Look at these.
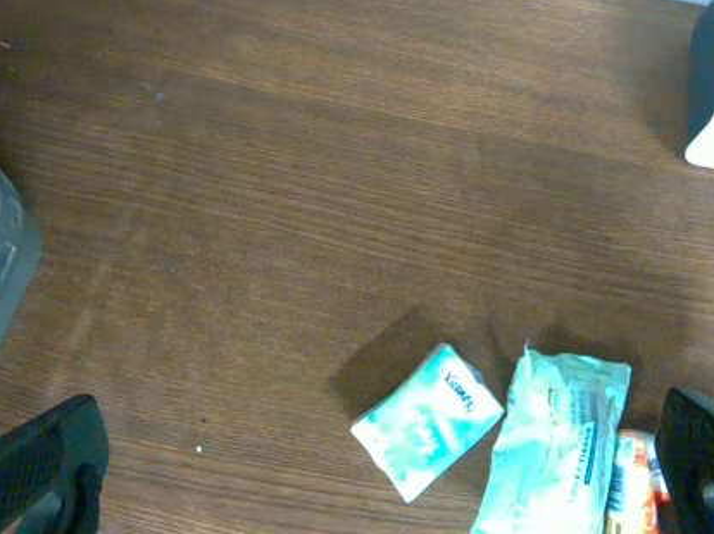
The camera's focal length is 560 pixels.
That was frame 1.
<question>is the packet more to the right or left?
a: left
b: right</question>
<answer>b</answer>
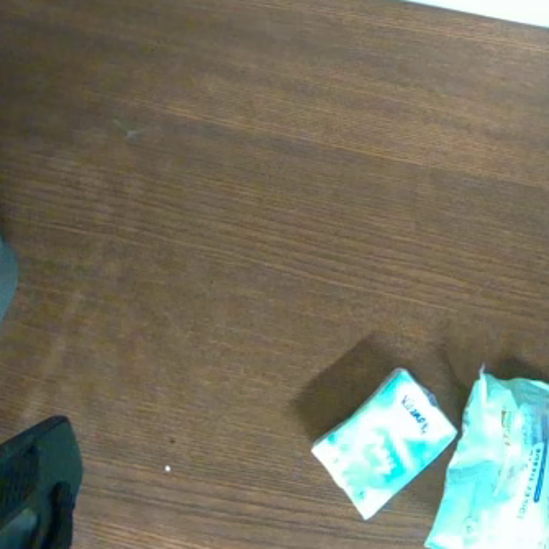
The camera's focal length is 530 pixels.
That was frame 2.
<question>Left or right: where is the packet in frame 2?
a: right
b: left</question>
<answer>a</answer>
